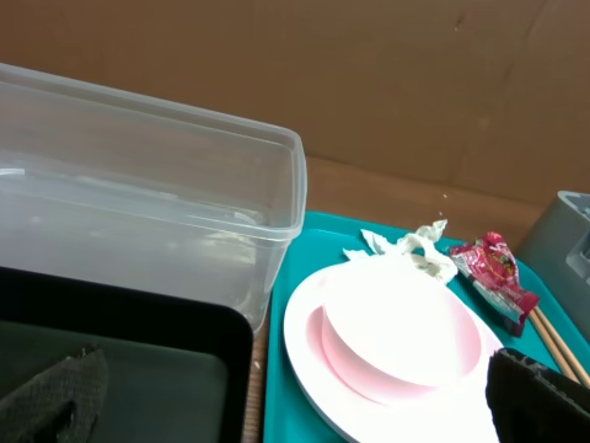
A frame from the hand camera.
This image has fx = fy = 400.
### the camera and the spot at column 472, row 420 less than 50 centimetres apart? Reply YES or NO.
YES.

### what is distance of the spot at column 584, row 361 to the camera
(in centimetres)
Roughly 36.2 centimetres.

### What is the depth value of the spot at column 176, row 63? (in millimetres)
Roughly 557 millimetres.

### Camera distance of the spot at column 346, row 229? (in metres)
Roughly 0.453 metres.

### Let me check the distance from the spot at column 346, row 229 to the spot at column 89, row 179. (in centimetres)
Roughly 28.2 centimetres.

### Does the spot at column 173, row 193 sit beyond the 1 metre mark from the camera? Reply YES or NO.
NO.

